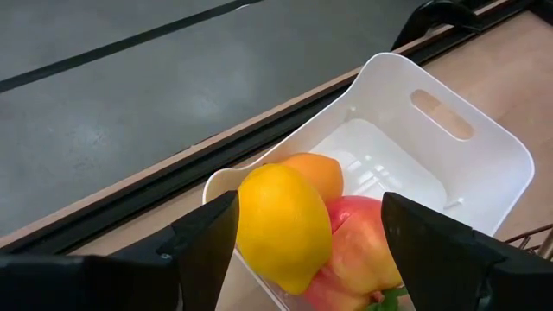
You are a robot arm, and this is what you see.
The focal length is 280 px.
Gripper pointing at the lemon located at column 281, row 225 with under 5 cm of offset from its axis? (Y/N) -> Y.
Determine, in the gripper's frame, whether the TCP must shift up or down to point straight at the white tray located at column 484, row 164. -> Down.
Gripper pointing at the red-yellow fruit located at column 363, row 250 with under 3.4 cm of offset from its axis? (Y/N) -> N.
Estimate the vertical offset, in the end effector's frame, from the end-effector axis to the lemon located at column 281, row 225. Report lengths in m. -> Down: 0.021 m.
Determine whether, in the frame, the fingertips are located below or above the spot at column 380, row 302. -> Above.
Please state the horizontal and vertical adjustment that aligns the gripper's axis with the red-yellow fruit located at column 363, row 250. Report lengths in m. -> Right: 0.038 m, down: 0.049 m.
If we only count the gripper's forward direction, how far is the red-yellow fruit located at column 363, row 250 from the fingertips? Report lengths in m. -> Roughly 0.036 m.
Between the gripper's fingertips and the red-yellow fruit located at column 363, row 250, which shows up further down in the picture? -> The red-yellow fruit located at column 363, row 250.
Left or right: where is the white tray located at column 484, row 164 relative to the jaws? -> Right.
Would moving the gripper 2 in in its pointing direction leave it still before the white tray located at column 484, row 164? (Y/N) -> Y.
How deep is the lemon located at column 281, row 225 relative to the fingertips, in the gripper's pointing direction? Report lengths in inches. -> Roughly 0.8 in.
